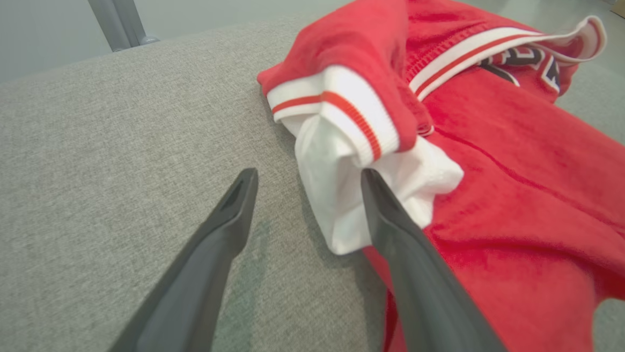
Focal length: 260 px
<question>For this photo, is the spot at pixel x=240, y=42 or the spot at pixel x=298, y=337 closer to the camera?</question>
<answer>The spot at pixel x=298, y=337</answer>
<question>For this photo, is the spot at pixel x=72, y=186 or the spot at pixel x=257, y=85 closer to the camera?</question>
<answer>The spot at pixel x=72, y=186</answer>
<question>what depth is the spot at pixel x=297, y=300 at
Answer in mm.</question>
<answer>104 mm</answer>
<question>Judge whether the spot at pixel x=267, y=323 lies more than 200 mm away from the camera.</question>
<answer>No</answer>
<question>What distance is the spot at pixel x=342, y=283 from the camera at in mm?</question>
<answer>113 mm</answer>
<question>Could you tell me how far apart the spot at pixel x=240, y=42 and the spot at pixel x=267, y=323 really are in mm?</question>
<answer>213 mm</answer>
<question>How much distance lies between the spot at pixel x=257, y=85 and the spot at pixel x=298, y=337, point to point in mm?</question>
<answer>154 mm</answer>
